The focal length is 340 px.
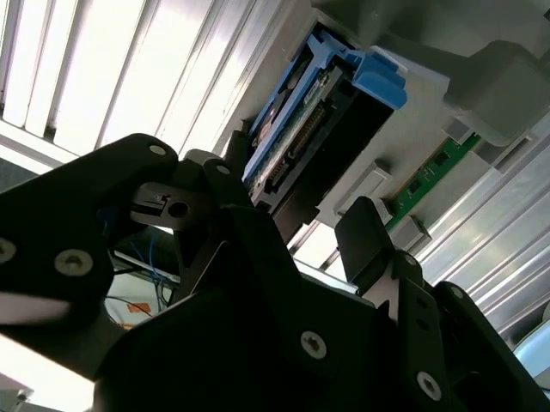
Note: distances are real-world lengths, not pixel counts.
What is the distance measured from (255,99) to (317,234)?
14.4cm

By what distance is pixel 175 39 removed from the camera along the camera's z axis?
243 mm

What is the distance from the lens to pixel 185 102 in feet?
0.878

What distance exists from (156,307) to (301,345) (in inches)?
58.36

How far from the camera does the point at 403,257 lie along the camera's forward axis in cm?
12.0

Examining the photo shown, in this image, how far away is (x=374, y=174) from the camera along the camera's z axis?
11.08 inches

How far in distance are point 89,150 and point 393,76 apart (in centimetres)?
26.8

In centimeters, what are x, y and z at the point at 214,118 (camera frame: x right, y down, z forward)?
(-4.8, -6.9, 27.4)

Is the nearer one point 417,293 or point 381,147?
point 417,293

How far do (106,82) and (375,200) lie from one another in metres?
0.241

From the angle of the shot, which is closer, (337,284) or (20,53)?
(20,53)

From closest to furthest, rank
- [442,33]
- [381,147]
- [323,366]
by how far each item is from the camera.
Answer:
[323,366], [442,33], [381,147]

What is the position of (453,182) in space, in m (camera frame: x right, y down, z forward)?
(0.156, -0.019, 0.294)

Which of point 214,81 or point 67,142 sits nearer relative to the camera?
point 214,81

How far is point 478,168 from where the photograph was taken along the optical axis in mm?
287

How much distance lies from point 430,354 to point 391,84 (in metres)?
0.075

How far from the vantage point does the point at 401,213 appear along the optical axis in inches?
11.14

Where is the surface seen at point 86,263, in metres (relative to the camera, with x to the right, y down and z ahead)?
(-0.034, 0.011, 0.061)

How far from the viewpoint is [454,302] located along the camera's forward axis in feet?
0.367

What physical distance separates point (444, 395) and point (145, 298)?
4.806ft

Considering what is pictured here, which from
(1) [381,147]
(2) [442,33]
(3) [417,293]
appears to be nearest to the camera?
(3) [417,293]

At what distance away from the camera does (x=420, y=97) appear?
0.254m

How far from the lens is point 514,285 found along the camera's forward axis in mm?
368
